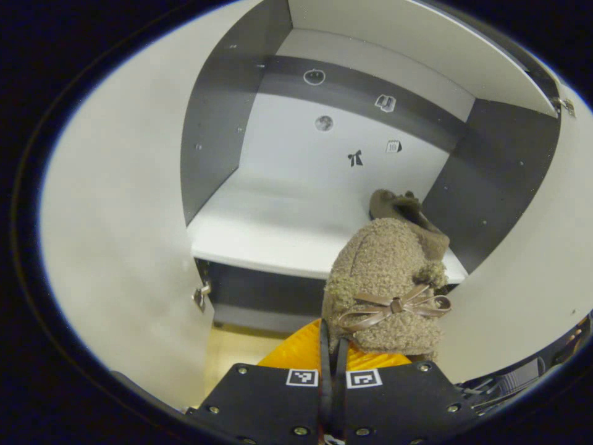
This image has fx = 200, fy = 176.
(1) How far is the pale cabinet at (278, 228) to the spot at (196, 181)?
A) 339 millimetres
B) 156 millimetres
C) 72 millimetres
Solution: B) 156 millimetres
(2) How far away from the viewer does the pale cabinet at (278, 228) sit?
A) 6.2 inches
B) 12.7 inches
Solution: B) 12.7 inches
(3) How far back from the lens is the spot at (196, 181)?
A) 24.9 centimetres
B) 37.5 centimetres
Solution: A) 24.9 centimetres
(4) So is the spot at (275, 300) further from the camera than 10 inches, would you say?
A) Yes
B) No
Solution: A) Yes
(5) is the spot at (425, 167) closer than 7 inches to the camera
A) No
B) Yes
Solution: A) No
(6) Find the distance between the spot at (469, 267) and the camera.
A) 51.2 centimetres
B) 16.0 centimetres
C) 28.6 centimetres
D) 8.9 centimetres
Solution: C) 28.6 centimetres
